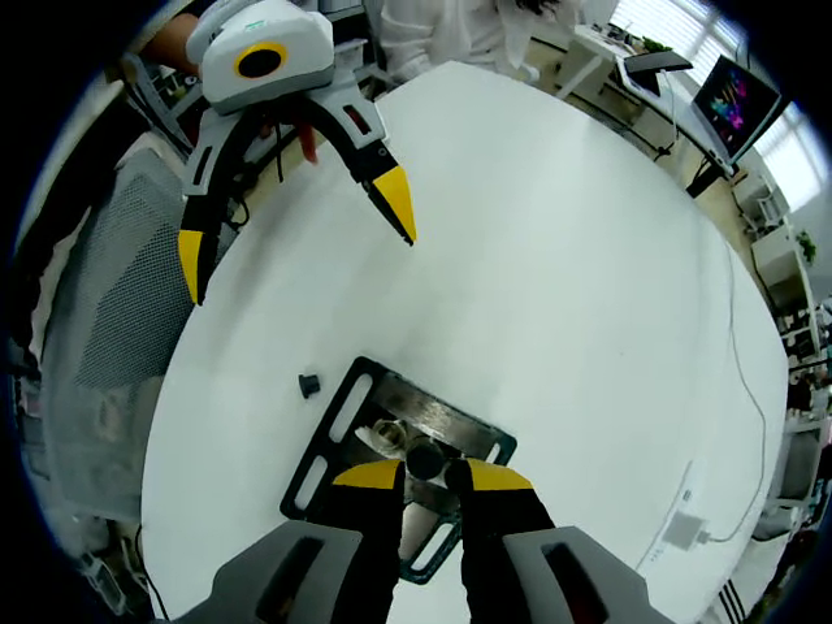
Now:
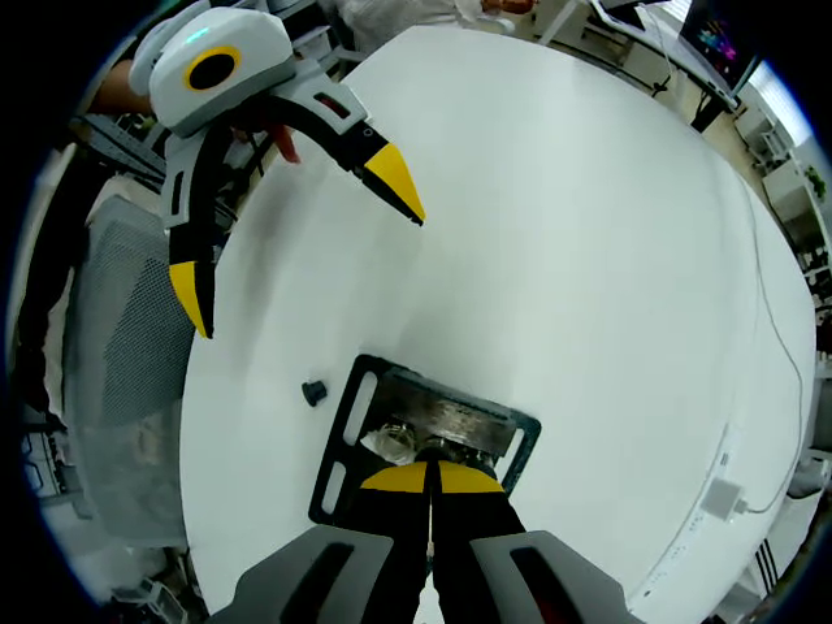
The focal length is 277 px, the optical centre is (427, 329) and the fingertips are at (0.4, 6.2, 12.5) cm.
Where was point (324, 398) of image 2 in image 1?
[317, 392]
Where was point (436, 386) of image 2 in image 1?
[427, 392]
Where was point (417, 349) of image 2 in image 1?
[408, 358]
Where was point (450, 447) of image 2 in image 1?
[439, 447]
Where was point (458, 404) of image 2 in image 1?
[449, 409]
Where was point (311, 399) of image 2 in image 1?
[305, 391]
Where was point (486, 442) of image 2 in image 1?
[471, 446]
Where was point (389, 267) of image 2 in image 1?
[388, 279]
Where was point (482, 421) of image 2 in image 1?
[470, 427]
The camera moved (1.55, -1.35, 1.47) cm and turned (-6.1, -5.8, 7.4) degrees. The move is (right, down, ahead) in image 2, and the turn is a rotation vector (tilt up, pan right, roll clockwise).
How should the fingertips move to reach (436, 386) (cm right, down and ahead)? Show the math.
Same point in image 1: (427, 392)
Lens distortion: small
Without the rotation = (427, 392) rotated by (6.1, 5.8, -7.4) degrees = (461, 360)
Parallax in y = 360 - 386 = -26 px
Pixels from centre = 360 - 329 = 31 px
Depth = (focal length * move down - pixels from centre * move ahead) / parallax = (277 * (-1.35) - 31 * 1.47) / (-26) = (-373.95 - 45.57) / (-26) = -419.52 / (-26) = 16.1 cm
Right of the camera = (x - centre x) * depth / focal length = (436 - 427) * 16.1 / 277 = 0.5 cm
Down from the camera = (y - centre y) * depth / focal length = (386 - 329) * 16.1 / 277 = 3.3 cm
Offset = (right, down, depth) - fingertips = (0.5, 3.3, 16.1) - (0.4, 6.2, 12.5) = (0.1, -2.9, 3.6) cm
Between the fingers? no
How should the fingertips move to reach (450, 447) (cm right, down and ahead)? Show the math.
Same point in image 1: (439, 447)
Lens distortion: small
Without the rotation = (439, 447) rotated by (6.1, 5.8, -7.4) degrees = (479, 411)
Parallax in y = 411 - 447 = -36 px
Pixels from centre = 411 - 329 = 82 px
Depth = (focal length * move down - pixels from centre * move ahead) / parallax = (277 * (-1.35) - 82 * 1.47) / (-36) = (-373.95 - 120.54) / (-36) = -494.49 / (-36) = 13.7 cm
Right of the camera ≈ 1.2 cm
Down from the camera ≈ 6.3 cm
Offset = (right, down, depth) - fingertips = (1.2, 6.3, 13.7) - (0.4, 6.2, 12.5) = (0.8, 0.1, 1.2) cm
Between the fingers? maybe
